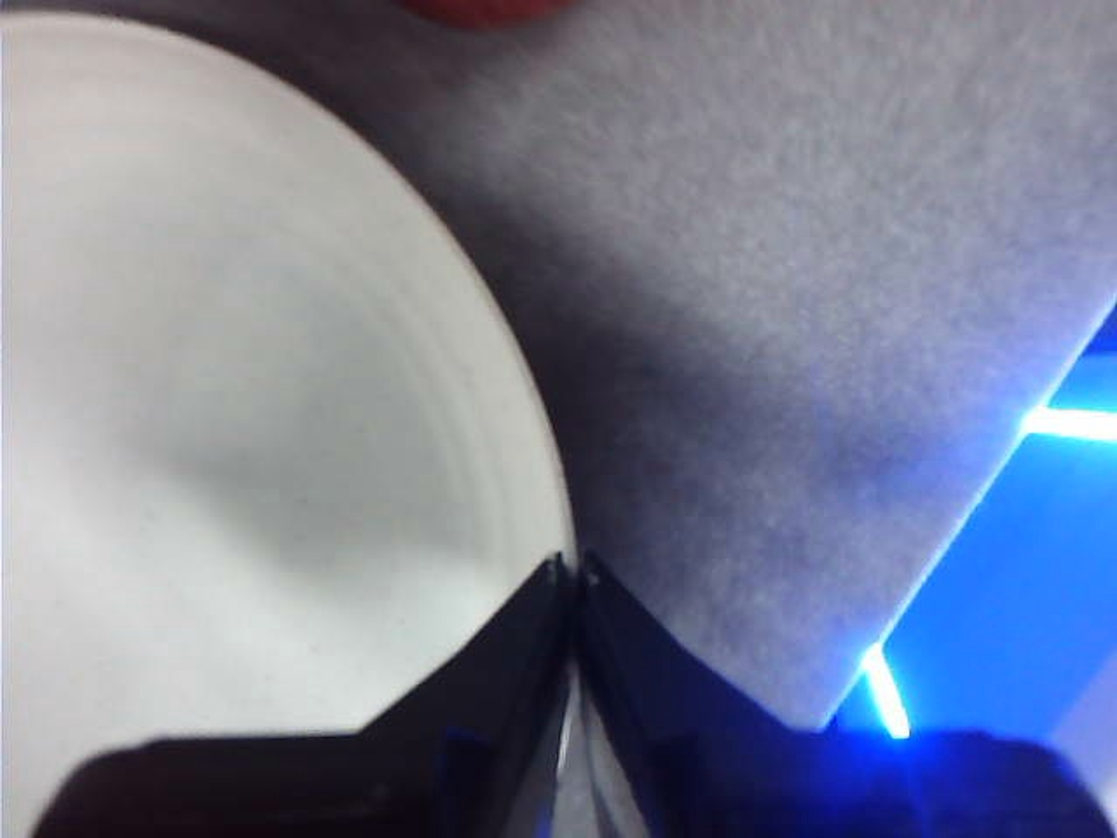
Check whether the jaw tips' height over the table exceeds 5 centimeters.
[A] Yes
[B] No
[B] No
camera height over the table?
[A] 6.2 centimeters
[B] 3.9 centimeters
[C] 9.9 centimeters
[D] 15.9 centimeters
[D] 15.9 centimeters
